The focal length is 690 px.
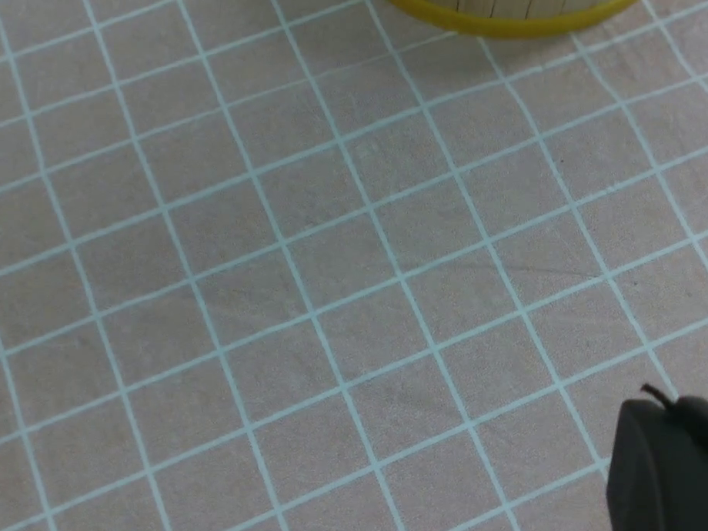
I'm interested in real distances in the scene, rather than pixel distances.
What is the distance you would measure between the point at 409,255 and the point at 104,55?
19.8 centimetres

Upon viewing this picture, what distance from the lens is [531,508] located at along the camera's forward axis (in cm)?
30.3

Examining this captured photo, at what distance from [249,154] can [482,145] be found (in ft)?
0.399

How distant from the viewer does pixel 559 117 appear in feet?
1.201

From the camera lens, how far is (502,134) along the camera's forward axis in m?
0.364

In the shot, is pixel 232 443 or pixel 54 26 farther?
pixel 54 26

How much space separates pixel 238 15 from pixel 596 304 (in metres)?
0.247

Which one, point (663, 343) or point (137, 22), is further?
point (137, 22)

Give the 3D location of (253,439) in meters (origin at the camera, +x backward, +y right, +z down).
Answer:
(-0.318, -0.046, 0.079)

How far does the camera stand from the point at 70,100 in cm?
37.8

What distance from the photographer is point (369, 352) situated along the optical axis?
329 millimetres

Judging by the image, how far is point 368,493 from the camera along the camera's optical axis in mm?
308

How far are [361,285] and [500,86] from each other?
0.135 meters

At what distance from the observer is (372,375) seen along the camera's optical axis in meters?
0.325

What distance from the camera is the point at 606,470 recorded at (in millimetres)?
307

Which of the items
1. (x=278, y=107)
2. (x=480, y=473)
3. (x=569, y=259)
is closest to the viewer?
(x=480, y=473)

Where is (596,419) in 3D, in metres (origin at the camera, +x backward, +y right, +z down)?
(-0.315, 0.112, 0.071)

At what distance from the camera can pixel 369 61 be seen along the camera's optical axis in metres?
0.380

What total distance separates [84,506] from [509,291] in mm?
216

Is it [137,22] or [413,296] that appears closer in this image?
[413,296]

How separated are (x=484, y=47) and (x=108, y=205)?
8.48 inches

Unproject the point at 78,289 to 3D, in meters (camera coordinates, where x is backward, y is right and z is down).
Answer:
(-0.345, -0.133, 0.012)

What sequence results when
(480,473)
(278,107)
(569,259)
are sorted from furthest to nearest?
1. (278,107)
2. (569,259)
3. (480,473)
